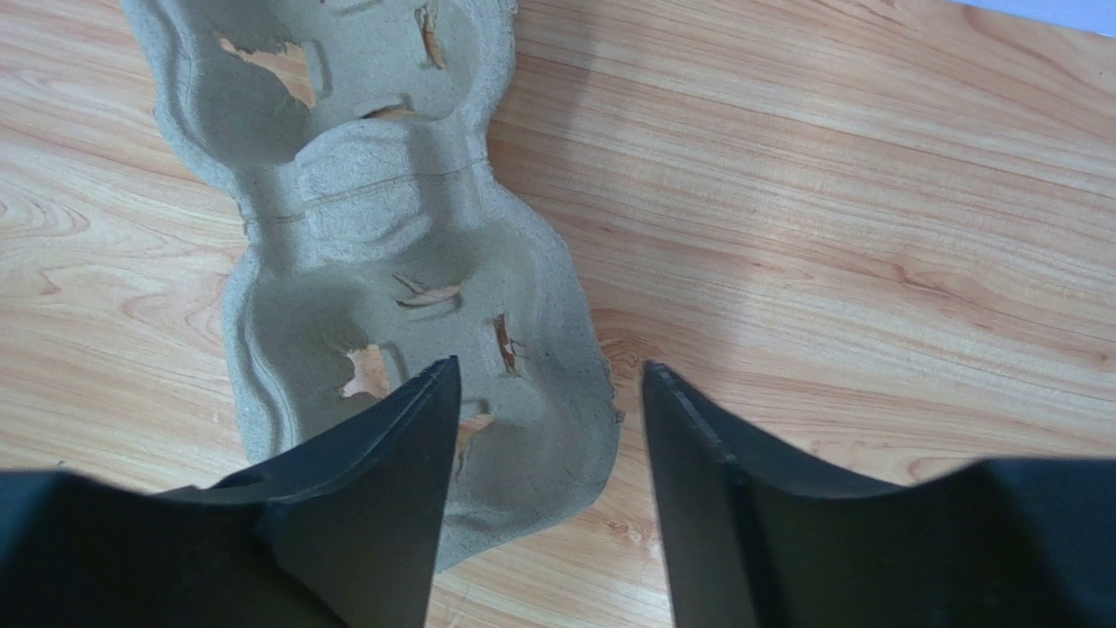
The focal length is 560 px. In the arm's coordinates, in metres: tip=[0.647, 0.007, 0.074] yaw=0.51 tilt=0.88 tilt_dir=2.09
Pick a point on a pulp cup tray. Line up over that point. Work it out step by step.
Pulp cup tray: at (393, 248)
Going straight down, the gripper lands at: (549, 375)
Gap right in the picture ≈ -0.043 m
Gap up in the picture ≈ 0.034 m
Picture right, in the arm's axes = (cos(yaw), sin(yaw)) = (cos(0.51), sin(0.51)) = (0.873, 0.488)
Picture up, in the arm's axes = (-sin(yaw), cos(yaw)) = (-0.488, 0.873)
Move = gap right × picture right + gap up × picture up = -0.043 × (0.873, 0.488) + 0.034 × (-0.488, 0.873) = (-0.054, 0.009) m
New position = tip + move = (0.647, 0.007) + (-0.054, 0.009) = (0.593, 0.016) m
Distance to move = √((-0.054)² + 0.009²) = 0.055 m
Lined up already (within 0.02 m)? 0.055 ≥ 0.02, so no
